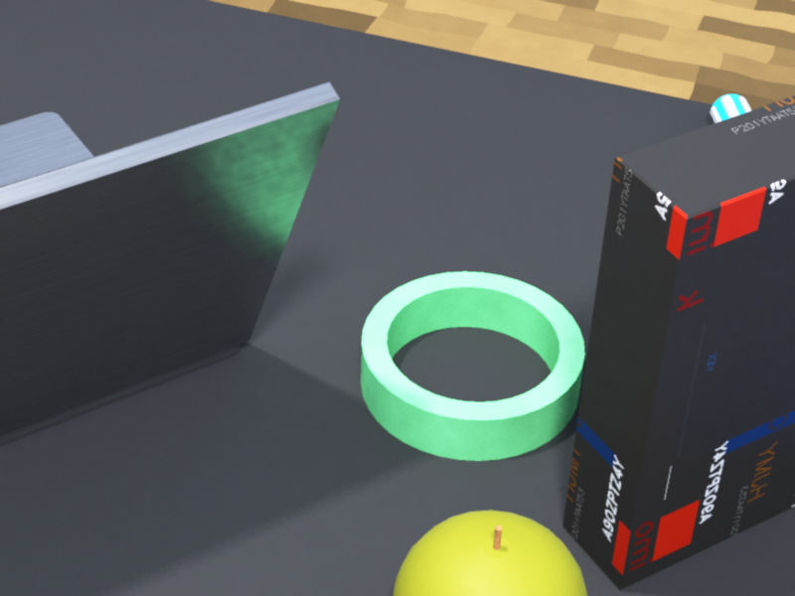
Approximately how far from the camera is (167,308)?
0.70 metres

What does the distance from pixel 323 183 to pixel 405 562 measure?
0.30 meters

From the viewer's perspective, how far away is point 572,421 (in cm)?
75.1

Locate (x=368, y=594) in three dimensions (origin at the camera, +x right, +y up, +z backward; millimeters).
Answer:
(-11, -116, -672)

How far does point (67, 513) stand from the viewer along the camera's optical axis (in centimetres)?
70.0

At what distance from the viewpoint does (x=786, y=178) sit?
57.6 cm

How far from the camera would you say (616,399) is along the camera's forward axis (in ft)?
2.08

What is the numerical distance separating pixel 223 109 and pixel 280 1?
1.62 metres

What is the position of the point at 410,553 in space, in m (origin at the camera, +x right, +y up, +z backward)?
(0.005, -0.093, -0.624)

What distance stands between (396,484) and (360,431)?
0.113ft

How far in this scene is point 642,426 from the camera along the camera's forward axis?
62.3cm

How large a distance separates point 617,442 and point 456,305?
0.536ft

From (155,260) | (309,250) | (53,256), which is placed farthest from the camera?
(309,250)

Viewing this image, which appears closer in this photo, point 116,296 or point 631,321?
point 631,321

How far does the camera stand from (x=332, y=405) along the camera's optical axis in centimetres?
75.3

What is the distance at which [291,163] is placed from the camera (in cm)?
64.0

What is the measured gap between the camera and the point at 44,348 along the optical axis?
2.193 feet

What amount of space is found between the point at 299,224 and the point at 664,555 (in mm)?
269

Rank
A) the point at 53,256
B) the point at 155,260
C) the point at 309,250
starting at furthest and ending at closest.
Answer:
the point at 309,250
the point at 155,260
the point at 53,256

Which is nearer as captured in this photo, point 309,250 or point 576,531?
point 576,531

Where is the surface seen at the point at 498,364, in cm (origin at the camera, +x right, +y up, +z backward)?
(4.6, -3.0, -77.8)

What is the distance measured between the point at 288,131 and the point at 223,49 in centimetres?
37.0

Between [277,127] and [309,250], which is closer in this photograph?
[277,127]
